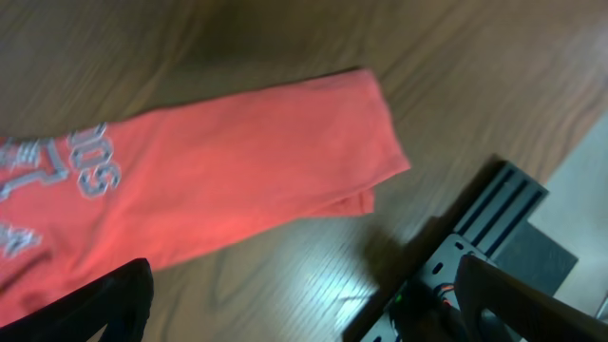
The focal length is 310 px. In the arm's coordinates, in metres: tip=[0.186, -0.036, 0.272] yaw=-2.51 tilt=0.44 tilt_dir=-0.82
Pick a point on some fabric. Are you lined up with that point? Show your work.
Fabric: at (157, 186)
Spot straight below the gripper: (315, 200)
Offset right in the picture ≈ -0.199 m
Offset up in the picture ≈ 0.014 m
Picture right, in the arm's axes = (cos(yaw), sin(yaw)) = (cos(-2.51), sin(-2.51)) = (-0.807, -0.590)
Picture up, in the arm's axes = (-sin(yaw), cos(yaw)) = (0.590, -0.807)
Move = offset right * picture right + offset up * picture up = -0.199 * (-0.807, -0.590) + 0.014 * (0.590, -0.807) = (0.169, 0.106) m
Goal = tip + move = (0.186, -0.036) + (0.169, 0.106) = (0.355, 0.070) m
Length of the move = sqrt(0.169^2 + 0.106^2) = 0.199 m
Lined up (within 0.02 m)? 0.199 >= 0.02, so no
